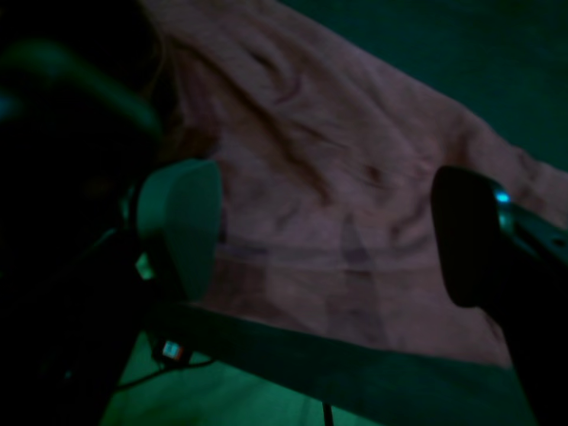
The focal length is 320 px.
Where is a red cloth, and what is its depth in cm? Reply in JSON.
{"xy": [335, 135], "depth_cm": 20.1}
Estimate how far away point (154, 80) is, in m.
0.192
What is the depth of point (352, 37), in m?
0.204
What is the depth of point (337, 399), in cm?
22.5
